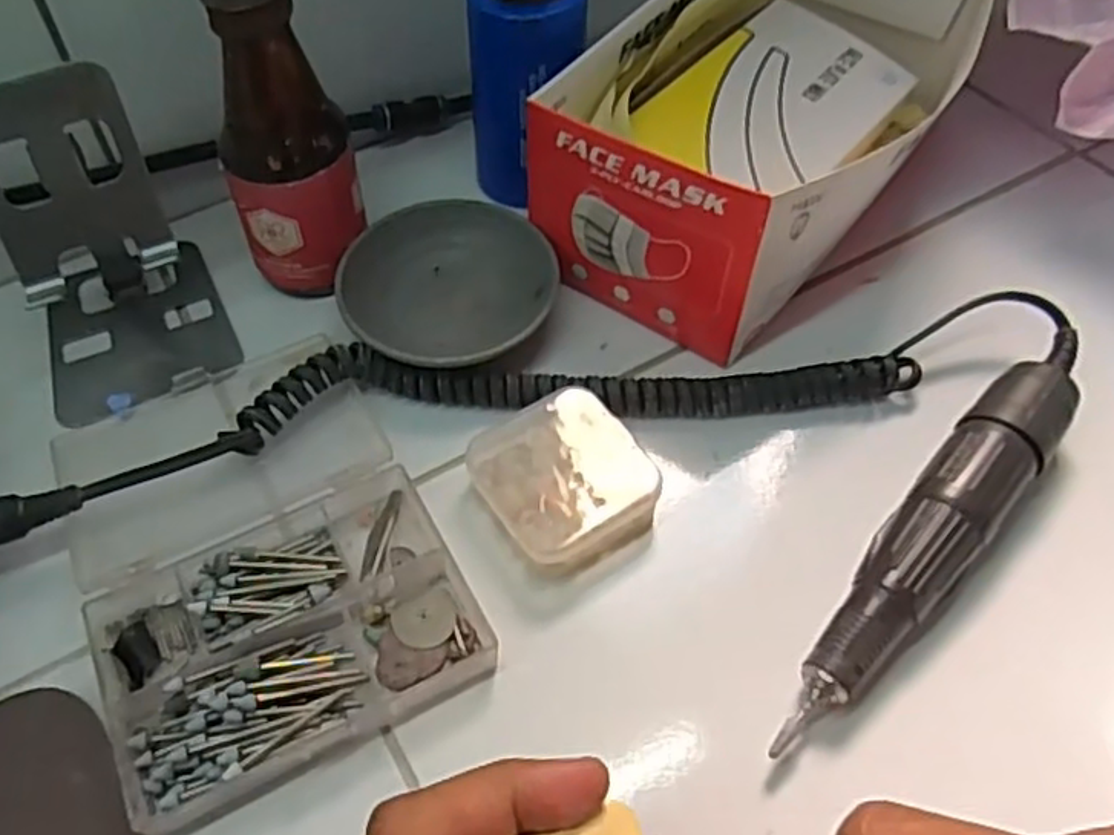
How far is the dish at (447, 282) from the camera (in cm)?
37.9
